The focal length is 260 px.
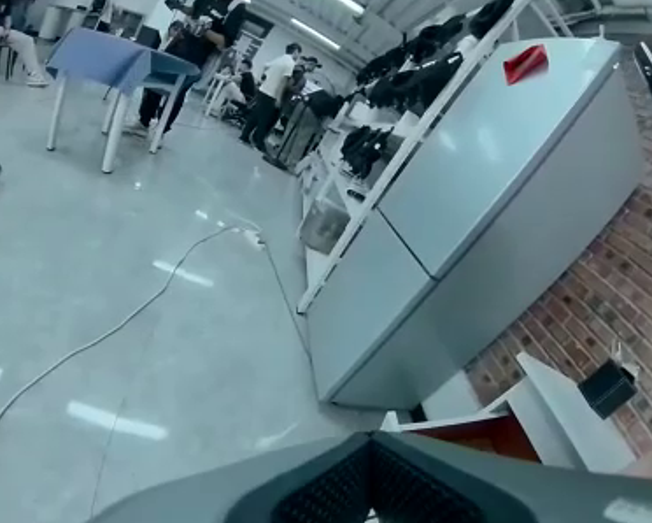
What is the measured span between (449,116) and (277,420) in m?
1.299

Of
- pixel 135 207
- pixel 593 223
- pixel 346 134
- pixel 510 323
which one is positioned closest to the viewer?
pixel 593 223

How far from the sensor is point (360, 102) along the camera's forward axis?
89.46 inches

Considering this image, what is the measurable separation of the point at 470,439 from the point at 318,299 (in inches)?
37.91

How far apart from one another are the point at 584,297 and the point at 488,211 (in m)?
0.617

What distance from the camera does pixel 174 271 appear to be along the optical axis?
1198 millimetres

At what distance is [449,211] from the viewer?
717 mm

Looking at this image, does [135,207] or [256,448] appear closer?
[256,448]

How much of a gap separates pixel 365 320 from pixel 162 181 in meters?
1.812

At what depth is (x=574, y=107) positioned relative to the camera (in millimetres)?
454

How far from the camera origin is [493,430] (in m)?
0.445

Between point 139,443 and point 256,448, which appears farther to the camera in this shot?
point 256,448

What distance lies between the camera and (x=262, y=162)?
12.287 feet

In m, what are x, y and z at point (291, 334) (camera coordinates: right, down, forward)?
(-0.170, 0.347, 1.252)

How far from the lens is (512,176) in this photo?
55.9 cm

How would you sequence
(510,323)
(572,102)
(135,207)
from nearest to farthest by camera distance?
(572,102), (510,323), (135,207)

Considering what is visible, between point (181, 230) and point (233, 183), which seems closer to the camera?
point (181, 230)

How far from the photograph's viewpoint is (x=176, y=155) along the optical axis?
236.0cm

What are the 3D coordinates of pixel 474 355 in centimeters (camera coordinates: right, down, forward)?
(63.3, 39.3, 97.6)

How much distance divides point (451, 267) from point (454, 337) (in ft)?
1.132

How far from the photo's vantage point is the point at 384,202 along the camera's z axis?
108.2cm

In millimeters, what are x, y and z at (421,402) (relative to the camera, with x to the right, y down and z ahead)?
(467, 701, 1141)

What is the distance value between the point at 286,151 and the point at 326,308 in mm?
3590
